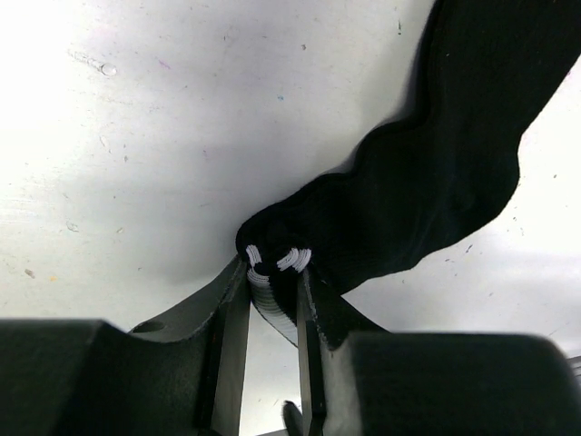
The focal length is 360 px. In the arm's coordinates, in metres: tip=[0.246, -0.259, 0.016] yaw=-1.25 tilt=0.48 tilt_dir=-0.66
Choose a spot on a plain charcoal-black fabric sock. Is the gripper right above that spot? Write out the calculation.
Plain charcoal-black fabric sock: pixel (432, 176)
Spot straight below the gripper: (275, 262)
Offset right in the image ≈ 0.071 m
Offset up in the image ≈ 0.028 m
Image right, in the arm's axes = (cos(yaw), sin(yaw)) = (cos(-1.25), sin(-1.25)) = (0.315, -0.949)
Image up, in the arm's axes = (-sin(yaw), cos(yaw)) = (0.949, 0.315)
Move = offset right × image right + offset up × image up = 0.071 × (0.315, -0.949) + 0.028 × (0.949, 0.315) = (0.049, -0.059) m
Target = tip + move = (0.246, -0.259) + (0.049, -0.059) = (0.295, -0.318) m
Distance to move = √(0.049² + (-0.059)²) = 0.077 m
Lined up (within 0.02 m)? 0.077 ≥ 0.02, so no
